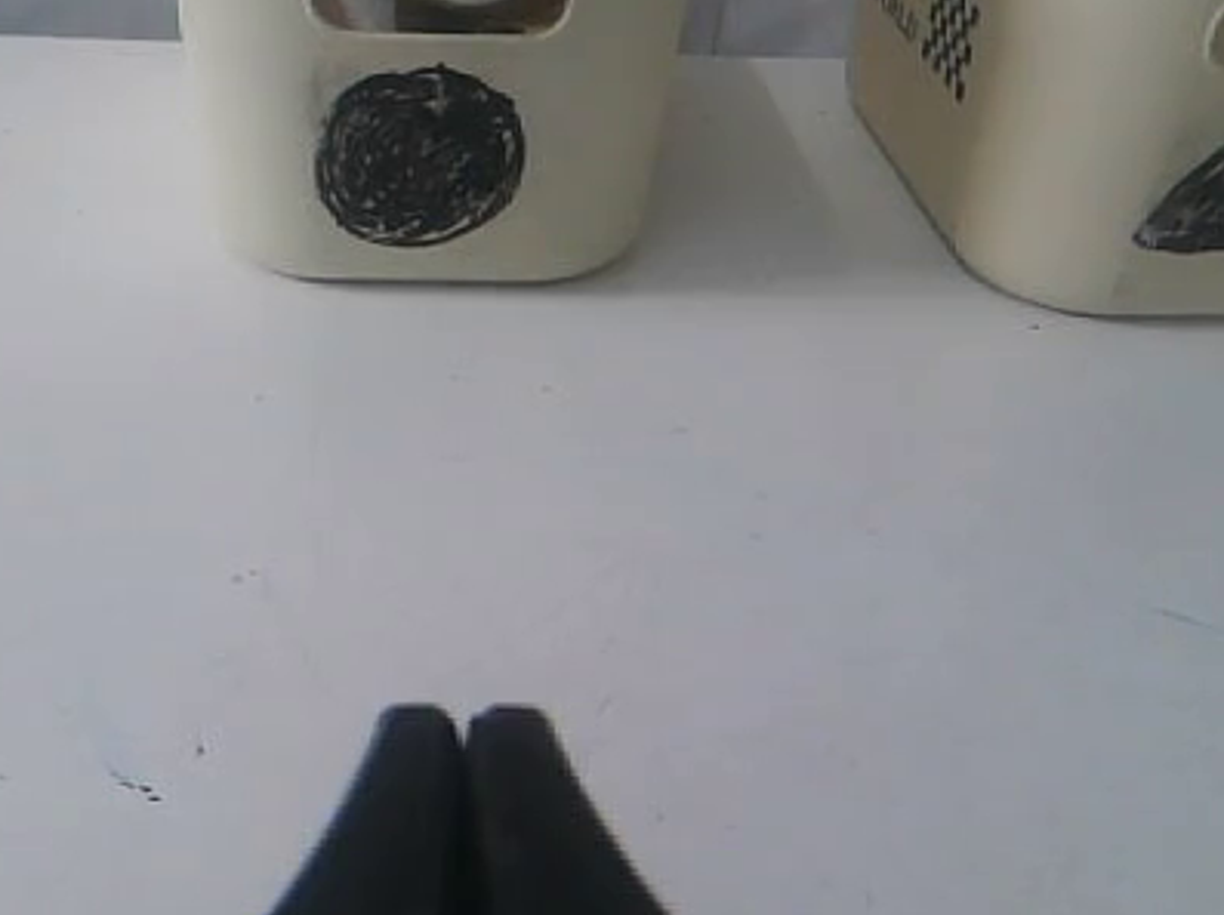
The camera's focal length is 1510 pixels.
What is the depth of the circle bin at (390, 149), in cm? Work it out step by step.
Physical size ≈ 15.7 cm
Edges: (178, 7), (684, 18)
Apparent size = √((684 − 178)² + (18 − 7)²) = 506 px
Distance = focal length × physical size ÷ apparent size = 1510 × 15.7 ÷ 506 = 46.9 cm
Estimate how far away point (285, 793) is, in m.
0.330
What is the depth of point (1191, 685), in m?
0.372
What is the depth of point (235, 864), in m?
0.314
